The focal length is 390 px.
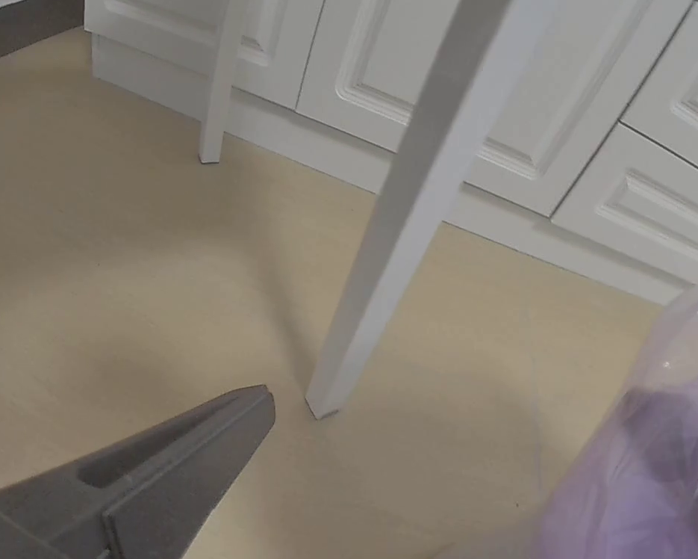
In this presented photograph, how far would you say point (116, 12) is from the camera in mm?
467

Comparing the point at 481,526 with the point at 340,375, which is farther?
the point at 481,526

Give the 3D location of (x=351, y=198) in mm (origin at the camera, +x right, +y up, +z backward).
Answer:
(2, 118, -565)

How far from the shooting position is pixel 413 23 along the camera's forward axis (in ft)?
1.259

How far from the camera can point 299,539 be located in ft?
0.929

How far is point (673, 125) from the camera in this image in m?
0.355

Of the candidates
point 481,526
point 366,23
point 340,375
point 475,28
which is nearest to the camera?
point 475,28

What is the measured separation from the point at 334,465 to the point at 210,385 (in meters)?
0.125

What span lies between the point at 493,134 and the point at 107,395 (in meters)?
0.508

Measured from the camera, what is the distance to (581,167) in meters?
0.444

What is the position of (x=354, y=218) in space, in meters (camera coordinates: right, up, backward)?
(0.006, 0.084, -0.537)

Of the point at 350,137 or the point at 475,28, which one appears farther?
the point at 350,137

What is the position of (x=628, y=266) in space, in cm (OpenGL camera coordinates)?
(46.9, 0.6, -54.7)

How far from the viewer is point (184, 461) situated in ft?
0.239

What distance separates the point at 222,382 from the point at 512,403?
0.981 feet

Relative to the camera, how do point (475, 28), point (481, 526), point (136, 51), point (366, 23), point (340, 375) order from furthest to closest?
1. point (136, 51)
2. point (366, 23)
3. point (481, 526)
4. point (340, 375)
5. point (475, 28)

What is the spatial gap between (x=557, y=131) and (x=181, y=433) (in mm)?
505

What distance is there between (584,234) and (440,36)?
36.8cm

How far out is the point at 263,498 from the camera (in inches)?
11.72

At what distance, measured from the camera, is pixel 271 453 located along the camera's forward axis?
0.323 meters

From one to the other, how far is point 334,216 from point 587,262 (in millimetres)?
424

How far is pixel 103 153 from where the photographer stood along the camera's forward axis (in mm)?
483

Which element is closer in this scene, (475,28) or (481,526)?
(475,28)
